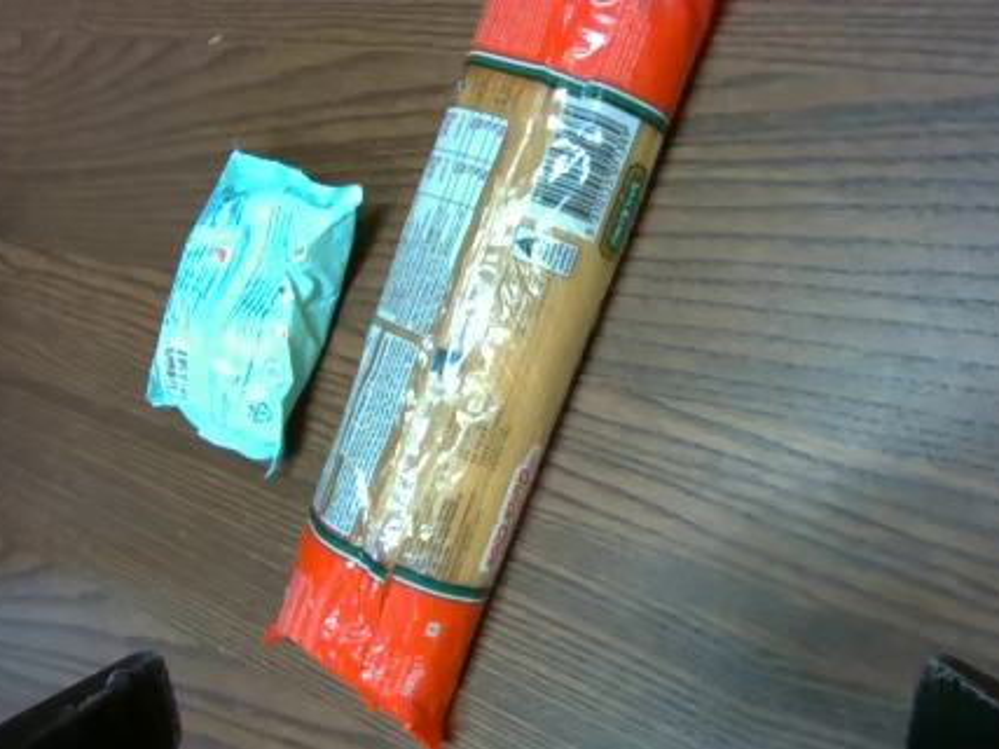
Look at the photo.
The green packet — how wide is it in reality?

~7.0 centimeters

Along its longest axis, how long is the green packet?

~12.7 centimeters

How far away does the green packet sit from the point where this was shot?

~31.8 centimeters

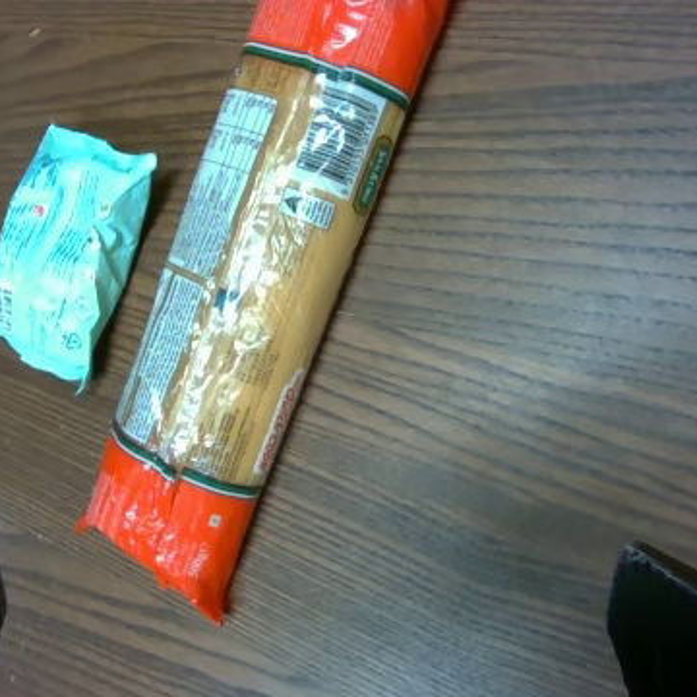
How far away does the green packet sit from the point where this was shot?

~31.8 centimeters

